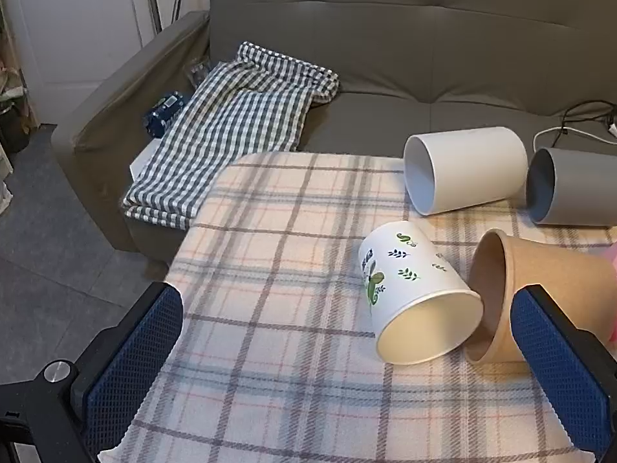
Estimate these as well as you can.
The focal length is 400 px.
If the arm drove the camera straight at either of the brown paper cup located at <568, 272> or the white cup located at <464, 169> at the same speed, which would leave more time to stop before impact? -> the white cup
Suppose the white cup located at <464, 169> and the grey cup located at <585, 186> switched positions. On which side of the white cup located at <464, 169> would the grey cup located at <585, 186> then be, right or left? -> left
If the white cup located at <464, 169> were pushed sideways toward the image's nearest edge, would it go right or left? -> right
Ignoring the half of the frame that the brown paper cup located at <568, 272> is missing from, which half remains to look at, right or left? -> right
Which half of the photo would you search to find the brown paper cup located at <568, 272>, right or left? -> right
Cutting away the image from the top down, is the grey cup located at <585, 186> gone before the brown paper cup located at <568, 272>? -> yes
